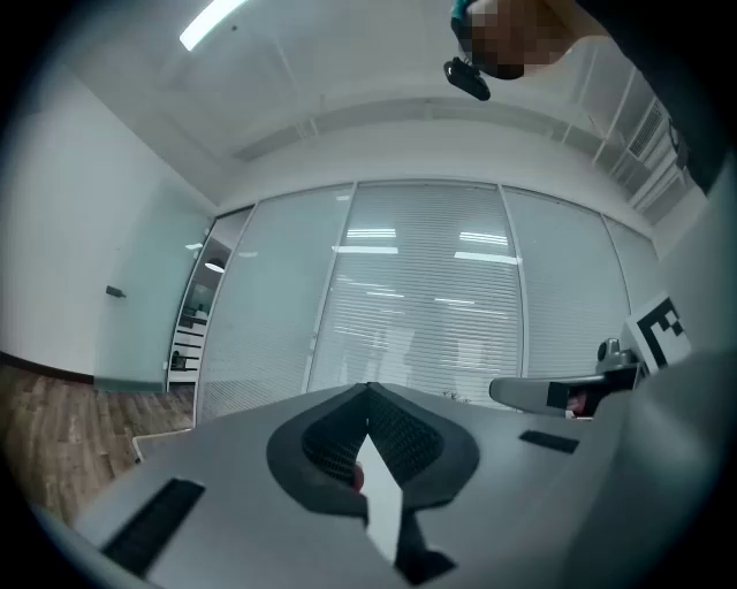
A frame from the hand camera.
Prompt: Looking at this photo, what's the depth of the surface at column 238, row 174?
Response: 205.1 cm, roughly.

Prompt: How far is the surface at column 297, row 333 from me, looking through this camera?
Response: About 97.7 cm from the camera.

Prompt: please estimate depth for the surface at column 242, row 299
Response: Maybe 116.9 cm.

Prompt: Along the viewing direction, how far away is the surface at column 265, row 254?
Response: Approximately 125.3 cm.

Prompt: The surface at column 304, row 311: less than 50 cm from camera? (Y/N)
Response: N

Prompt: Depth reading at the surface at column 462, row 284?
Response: About 86.8 cm from the camera.

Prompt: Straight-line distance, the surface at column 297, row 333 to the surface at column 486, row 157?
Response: 198.0 cm

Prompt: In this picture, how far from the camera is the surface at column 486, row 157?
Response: I'd say 106.4 cm.

